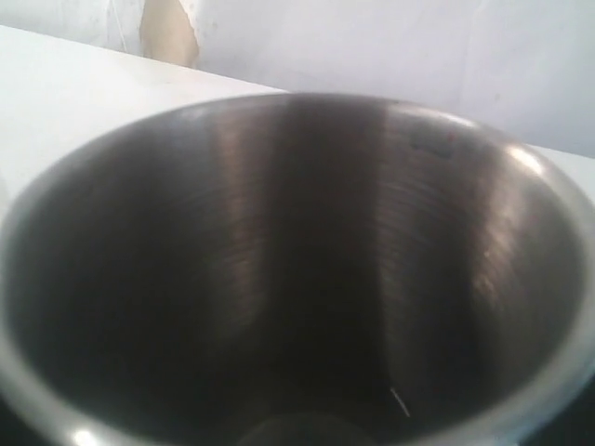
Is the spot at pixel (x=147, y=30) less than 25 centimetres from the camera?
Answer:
No.
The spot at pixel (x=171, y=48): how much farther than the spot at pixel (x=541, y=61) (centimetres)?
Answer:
21.9
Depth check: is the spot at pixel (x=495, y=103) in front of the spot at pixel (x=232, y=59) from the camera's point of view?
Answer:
Yes.
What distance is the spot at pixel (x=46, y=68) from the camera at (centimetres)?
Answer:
58.3
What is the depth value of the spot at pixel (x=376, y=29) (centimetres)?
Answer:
45.2
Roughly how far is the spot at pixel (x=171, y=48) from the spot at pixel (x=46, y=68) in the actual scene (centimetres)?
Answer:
15.7
